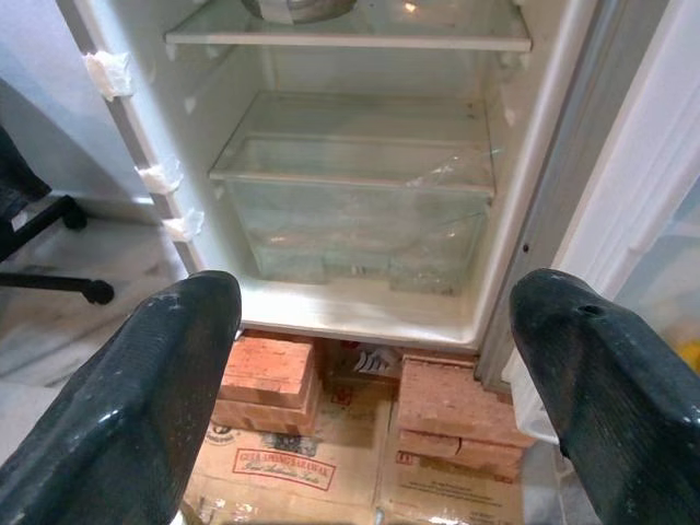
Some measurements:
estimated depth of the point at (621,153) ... 30 centimetres.
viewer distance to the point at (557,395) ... 8 centimetres.
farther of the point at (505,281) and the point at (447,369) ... The point at (447,369).
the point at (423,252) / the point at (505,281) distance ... 18 centimetres.
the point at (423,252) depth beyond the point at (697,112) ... 42 centimetres.
